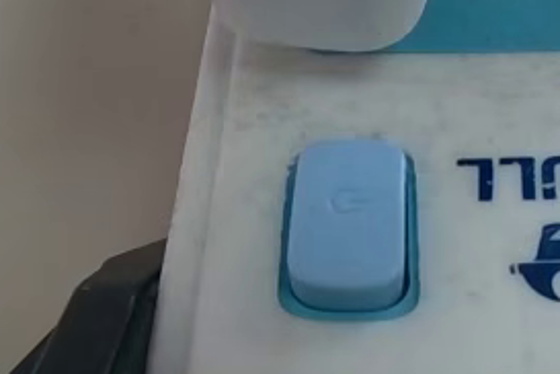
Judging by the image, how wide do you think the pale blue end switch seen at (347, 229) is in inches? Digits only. 0.4
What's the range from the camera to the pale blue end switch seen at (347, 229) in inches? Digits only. 3.0
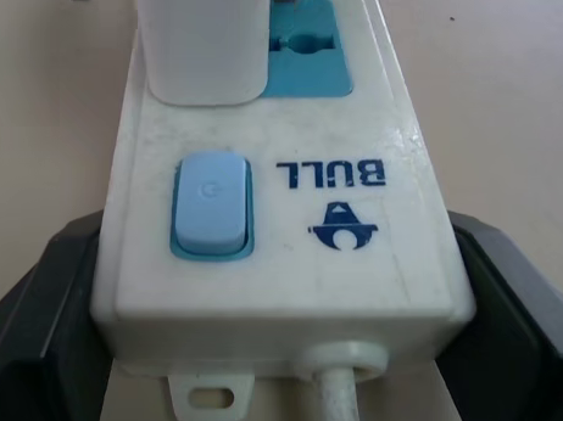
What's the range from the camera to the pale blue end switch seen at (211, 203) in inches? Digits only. 3.0
